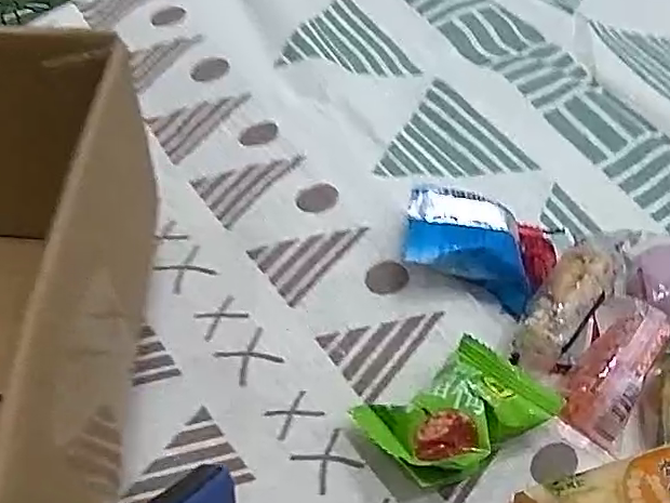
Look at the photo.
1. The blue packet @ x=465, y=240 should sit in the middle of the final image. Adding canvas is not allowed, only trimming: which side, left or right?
left
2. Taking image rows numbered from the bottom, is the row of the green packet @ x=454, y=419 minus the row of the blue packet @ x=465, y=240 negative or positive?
negative
